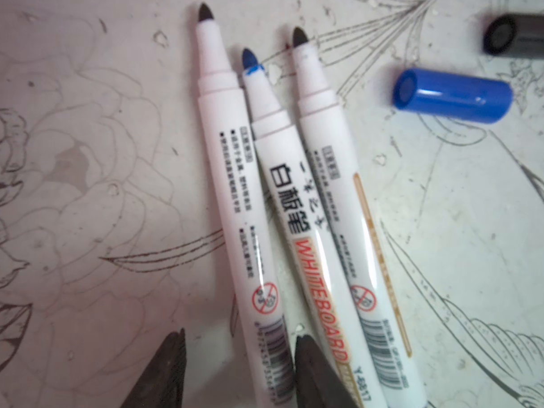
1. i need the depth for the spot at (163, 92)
3.5 inches
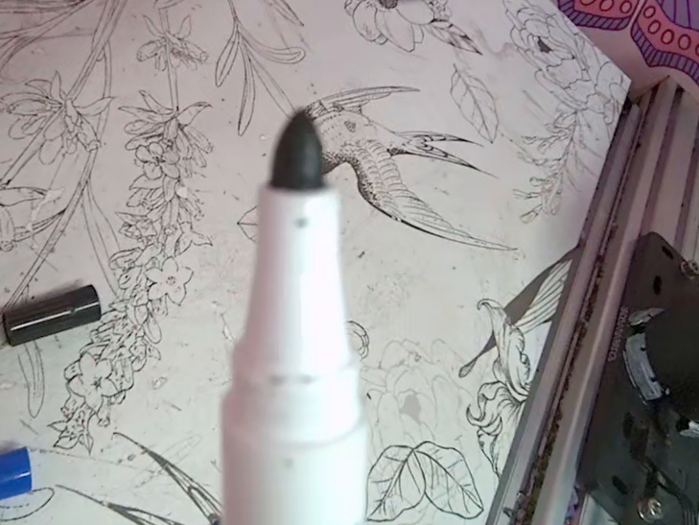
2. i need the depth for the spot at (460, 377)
13.7 inches
